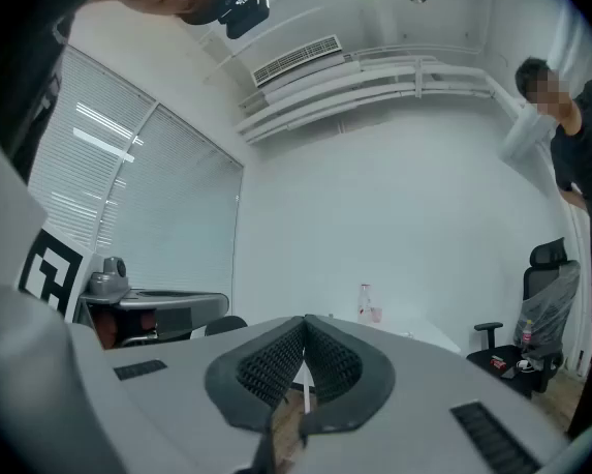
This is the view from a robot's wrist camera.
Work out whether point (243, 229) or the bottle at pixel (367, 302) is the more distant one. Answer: point (243, 229)
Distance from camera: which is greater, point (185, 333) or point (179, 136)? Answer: point (179, 136)
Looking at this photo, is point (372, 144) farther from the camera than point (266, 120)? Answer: nope
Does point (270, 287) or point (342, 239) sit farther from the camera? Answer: point (270, 287)
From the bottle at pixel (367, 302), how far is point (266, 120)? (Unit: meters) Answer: 2.14 meters
